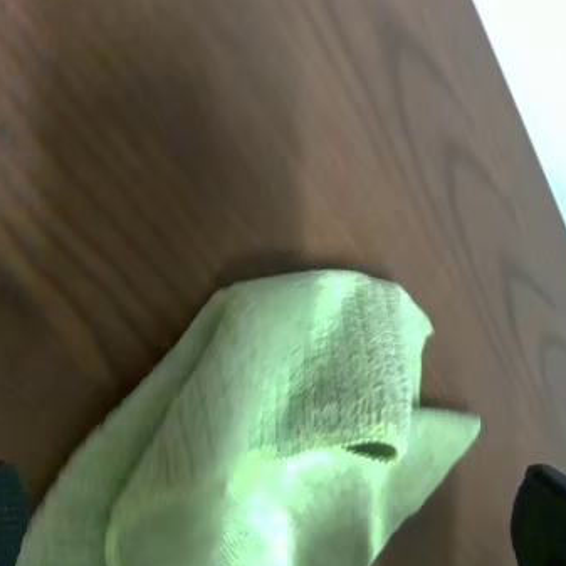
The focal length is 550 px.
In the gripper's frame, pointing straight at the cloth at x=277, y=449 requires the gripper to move down.
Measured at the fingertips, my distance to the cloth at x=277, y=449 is 141 millimeters.
